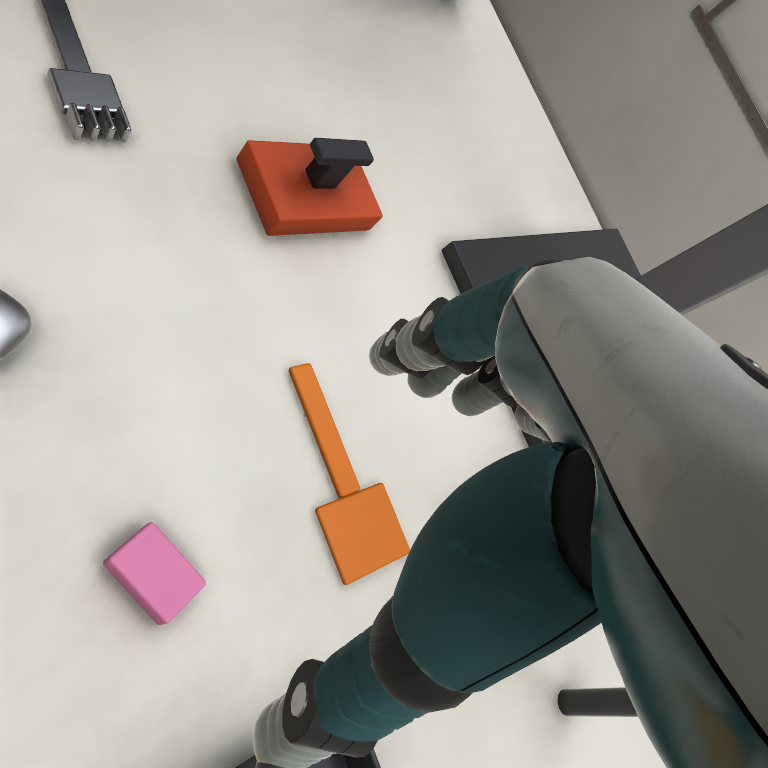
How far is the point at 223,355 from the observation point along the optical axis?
380 millimetres

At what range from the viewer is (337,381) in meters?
0.420

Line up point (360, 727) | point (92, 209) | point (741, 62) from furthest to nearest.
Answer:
point (741, 62)
point (92, 209)
point (360, 727)

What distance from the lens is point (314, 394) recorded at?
0.400 metres

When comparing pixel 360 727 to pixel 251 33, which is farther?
pixel 251 33

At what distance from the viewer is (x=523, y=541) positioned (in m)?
0.096

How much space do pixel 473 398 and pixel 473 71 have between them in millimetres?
546

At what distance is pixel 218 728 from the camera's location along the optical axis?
0.306 m

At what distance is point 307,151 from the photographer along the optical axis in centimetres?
45.3

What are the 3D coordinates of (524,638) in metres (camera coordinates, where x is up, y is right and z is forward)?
(-0.039, 0.021, 0.101)

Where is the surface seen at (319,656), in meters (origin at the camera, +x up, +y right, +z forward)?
(-0.143, -0.034, 0.346)

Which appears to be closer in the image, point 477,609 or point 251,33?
point 477,609

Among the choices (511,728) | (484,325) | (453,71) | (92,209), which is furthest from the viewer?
(453,71)

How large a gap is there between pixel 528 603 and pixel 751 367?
49 millimetres

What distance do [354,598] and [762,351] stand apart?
2007 millimetres

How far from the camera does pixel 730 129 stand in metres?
1.943

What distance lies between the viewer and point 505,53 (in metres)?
0.719

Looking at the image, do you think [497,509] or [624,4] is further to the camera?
[624,4]

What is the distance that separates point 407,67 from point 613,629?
1.983 feet

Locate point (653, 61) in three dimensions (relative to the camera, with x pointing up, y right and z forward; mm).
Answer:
(1006, 840, 2065)

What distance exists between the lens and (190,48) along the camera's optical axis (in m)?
0.453

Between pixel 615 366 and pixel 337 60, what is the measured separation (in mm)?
520

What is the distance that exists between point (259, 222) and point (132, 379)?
0.144 m
